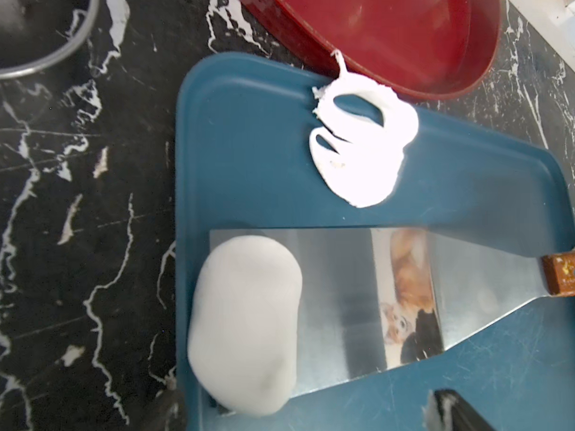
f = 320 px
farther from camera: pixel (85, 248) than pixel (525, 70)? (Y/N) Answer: N
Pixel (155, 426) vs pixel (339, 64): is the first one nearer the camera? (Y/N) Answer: Y
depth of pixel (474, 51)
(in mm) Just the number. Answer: 270
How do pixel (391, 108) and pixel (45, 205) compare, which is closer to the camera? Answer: pixel (45, 205)
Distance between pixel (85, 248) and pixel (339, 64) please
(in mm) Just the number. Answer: 146
